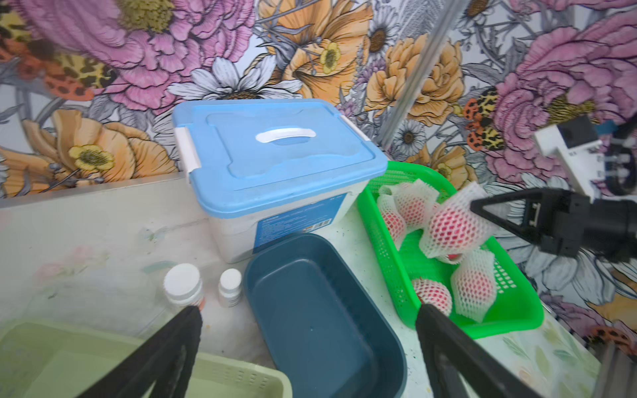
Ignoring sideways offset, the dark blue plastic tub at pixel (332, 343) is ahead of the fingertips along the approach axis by 150 millimetres.
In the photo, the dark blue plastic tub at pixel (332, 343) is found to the right of the gripper.
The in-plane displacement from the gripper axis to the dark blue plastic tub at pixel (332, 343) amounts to 33 millimetres to the right and 267 millimetres down.
